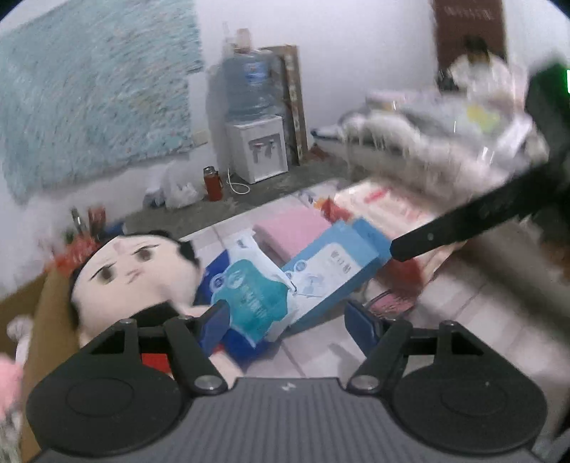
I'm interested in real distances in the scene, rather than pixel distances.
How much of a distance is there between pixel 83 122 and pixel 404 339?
5.356 ft

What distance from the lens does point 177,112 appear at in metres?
1.305

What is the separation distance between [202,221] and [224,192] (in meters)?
0.305

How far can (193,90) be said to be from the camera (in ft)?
4.267

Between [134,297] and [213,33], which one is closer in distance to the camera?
[134,297]

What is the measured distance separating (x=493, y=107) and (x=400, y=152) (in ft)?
1.026

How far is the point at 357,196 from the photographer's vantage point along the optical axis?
37.6cm

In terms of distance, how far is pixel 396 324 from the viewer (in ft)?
0.299

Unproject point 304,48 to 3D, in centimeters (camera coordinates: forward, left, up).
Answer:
(138.0, -10.9, 124.8)

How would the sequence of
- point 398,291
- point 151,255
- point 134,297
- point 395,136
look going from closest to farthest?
point 134,297
point 151,255
point 398,291
point 395,136

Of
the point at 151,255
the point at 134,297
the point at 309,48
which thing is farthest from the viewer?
the point at 309,48

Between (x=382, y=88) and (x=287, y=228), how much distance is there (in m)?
2.047

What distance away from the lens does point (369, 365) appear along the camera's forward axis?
0.226 feet

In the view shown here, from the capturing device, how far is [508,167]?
289mm

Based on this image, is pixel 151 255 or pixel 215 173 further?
pixel 215 173

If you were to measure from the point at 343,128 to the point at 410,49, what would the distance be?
7.135ft

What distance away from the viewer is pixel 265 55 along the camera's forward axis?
3.928 ft

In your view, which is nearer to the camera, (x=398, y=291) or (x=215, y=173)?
(x=398, y=291)

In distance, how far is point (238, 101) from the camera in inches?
52.06

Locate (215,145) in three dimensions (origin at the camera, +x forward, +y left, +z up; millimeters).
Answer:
(1526, 437, 601)

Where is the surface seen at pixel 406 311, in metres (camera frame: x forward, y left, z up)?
(0.267, -0.130, -0.073)

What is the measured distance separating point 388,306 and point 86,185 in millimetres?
1617

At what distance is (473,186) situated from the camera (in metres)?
0.278
